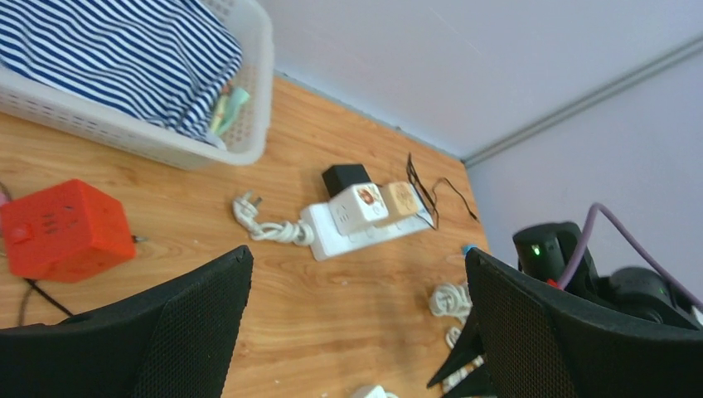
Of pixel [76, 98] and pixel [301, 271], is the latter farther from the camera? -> yes
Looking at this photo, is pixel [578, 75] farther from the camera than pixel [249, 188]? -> yes
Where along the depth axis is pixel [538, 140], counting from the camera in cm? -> The camera is 93.6 centimeters from pixel [538, 140].
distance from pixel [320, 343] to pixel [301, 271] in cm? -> About 9.7 centimeters apart.
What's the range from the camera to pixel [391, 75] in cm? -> I'd estimate 69.6 centimeters.
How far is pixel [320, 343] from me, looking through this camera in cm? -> The camera is 46.5 centimeters from pixel [320, 343].
